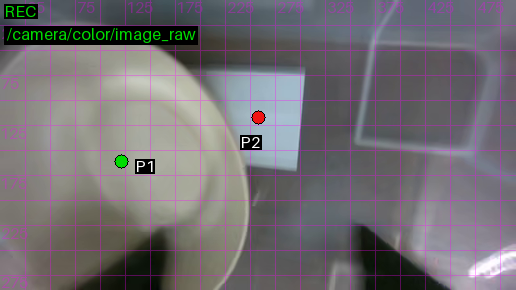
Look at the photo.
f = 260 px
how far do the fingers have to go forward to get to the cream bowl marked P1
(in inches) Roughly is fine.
5
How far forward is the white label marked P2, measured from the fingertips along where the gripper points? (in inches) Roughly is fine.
5
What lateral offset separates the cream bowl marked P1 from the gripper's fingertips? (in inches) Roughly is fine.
4 to the left
